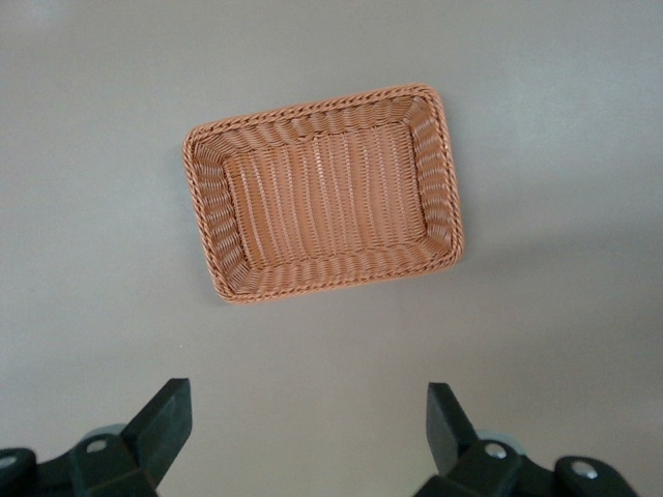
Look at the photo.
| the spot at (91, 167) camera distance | 58.9 centimeters. |
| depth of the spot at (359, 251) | 59.4 centimeters. |
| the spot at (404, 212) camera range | 58.3 centimeters. |
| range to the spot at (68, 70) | 56.9 centimeters. |
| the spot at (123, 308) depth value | 62.1 centimeters. |
